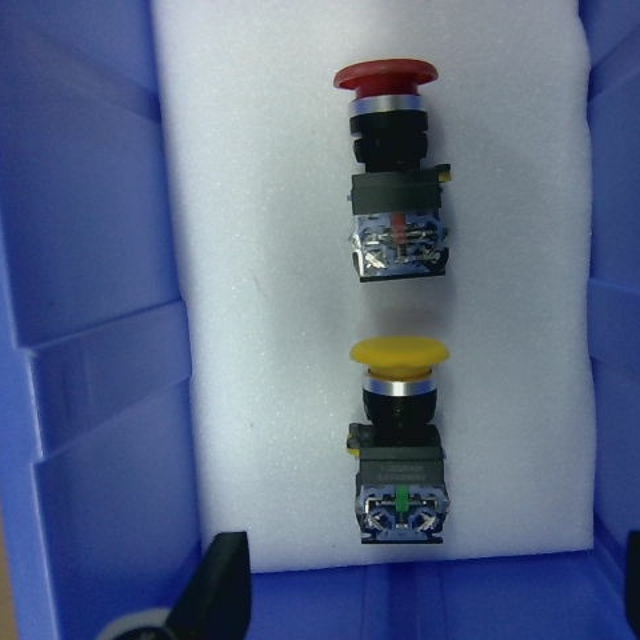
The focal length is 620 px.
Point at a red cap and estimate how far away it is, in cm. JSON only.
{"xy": [396, 76], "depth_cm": 21.6}
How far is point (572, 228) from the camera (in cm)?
25.3
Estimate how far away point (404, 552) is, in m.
0.272
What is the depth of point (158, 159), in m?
0.244
